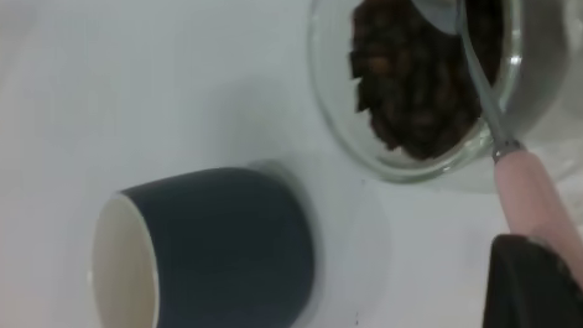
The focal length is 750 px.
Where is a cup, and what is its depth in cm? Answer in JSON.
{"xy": [203, 263], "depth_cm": 33.5}
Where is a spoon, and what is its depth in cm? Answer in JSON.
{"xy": [534, 208], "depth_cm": 13.0}
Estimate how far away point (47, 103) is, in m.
0.681
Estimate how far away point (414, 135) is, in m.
0.229
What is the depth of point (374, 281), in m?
0.343
